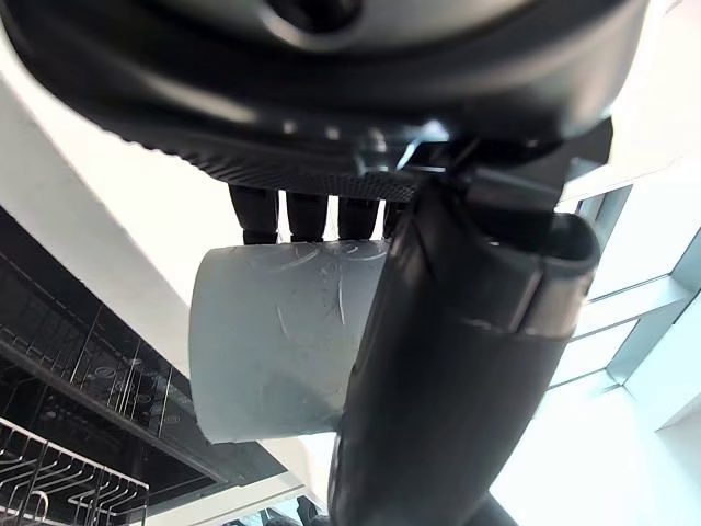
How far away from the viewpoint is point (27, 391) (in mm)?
375

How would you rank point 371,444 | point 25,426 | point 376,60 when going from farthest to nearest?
point 25,426 → point 371,444 → point 376,60

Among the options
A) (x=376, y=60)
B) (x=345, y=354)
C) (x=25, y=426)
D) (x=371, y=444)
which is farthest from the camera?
(x=25, y=426)

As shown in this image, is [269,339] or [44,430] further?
[44,430]

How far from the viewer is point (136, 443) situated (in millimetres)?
487

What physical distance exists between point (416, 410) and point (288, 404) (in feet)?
0.163

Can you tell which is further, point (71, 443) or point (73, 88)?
point (71, 443)

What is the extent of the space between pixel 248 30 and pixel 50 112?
168mm

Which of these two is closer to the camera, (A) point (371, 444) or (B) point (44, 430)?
(A) point (371, 444)

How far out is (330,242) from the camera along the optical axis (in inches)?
4.53

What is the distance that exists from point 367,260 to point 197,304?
2.06 inches

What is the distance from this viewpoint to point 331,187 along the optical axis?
8.3 centimetres

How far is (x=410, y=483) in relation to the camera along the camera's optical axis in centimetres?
6.5

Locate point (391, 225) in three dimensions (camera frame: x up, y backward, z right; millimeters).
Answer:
(19, -123, 10)

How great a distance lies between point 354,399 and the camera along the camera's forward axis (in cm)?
7.1

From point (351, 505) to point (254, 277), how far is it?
0.214 feet

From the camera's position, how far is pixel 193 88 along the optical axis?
4.5cm

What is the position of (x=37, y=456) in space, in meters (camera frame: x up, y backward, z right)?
(-0.221, -0.404, -0.404)

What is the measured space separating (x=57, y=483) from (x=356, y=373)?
23.62 inches

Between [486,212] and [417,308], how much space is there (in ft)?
0.062

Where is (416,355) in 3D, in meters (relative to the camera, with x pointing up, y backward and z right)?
(-0.013, -0.056, 0.009)

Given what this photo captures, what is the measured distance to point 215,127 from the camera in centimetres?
5.0

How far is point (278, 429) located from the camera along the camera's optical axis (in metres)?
0.097
